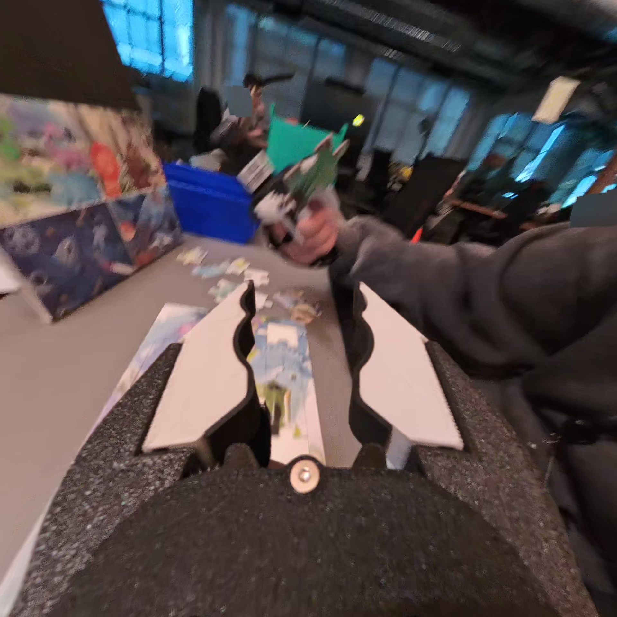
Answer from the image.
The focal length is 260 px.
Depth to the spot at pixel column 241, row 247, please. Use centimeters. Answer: 60.9 cm.
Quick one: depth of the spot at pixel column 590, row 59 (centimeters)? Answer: 381.6 cm.
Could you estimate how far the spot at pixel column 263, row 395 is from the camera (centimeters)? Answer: 30.4 cm.
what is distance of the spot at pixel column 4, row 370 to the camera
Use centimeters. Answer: 25.4 cm.
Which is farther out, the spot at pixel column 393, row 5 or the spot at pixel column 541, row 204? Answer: The spot at pixel column 393, row 5.
